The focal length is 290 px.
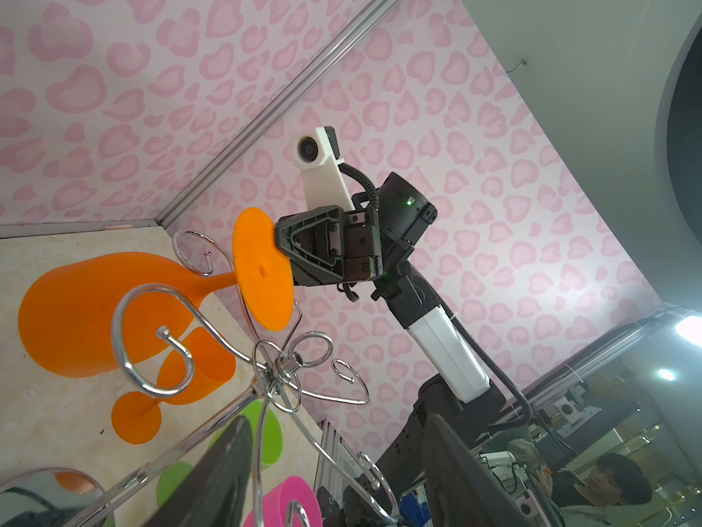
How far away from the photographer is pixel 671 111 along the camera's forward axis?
1762mm

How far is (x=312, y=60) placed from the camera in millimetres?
724

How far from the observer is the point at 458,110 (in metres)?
0.78

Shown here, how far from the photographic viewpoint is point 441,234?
82.8 centimetres

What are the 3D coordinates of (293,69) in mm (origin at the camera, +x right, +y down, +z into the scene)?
(-140, -433, 697)

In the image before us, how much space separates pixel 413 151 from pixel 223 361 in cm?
65.5

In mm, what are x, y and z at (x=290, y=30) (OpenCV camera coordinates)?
(-124, -437, 585)

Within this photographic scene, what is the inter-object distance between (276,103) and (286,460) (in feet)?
2.63

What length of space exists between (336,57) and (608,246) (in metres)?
0.85

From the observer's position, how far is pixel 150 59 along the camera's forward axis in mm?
415

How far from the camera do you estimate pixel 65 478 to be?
0.31m

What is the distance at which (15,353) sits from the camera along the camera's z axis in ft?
1.14

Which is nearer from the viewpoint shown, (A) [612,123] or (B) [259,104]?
(B) [259,104]

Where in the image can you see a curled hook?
(198, 255)

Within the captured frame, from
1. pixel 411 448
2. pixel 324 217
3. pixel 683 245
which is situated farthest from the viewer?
pixel 683 245

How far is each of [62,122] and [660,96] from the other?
2.49m

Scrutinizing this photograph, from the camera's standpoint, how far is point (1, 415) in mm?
306

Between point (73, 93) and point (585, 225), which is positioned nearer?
point (73, 93)
